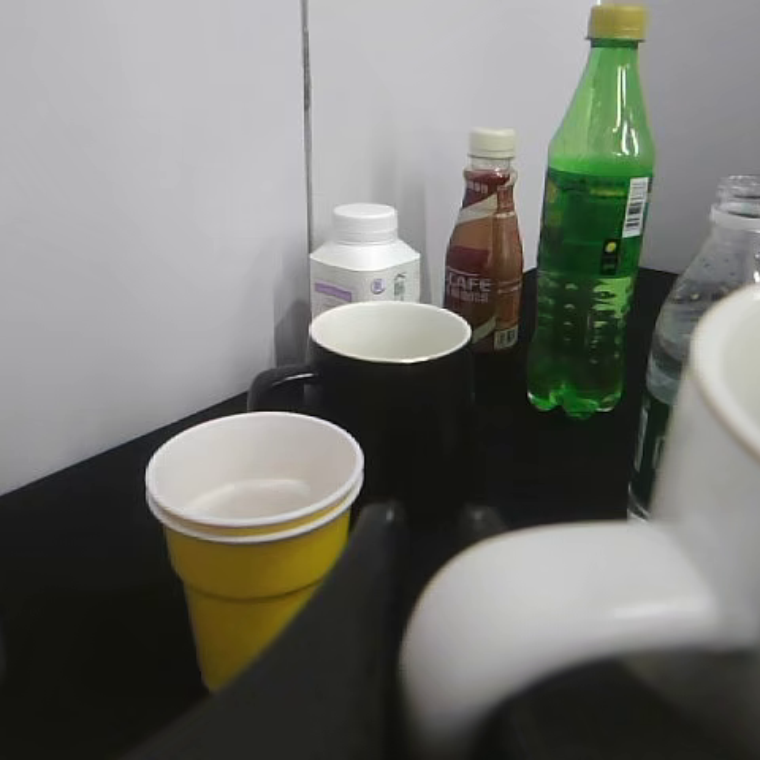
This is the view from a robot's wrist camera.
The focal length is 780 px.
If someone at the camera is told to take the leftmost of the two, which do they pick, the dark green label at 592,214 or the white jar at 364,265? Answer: The white jar
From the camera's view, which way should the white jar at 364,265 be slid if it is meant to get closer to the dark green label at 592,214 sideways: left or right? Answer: Right
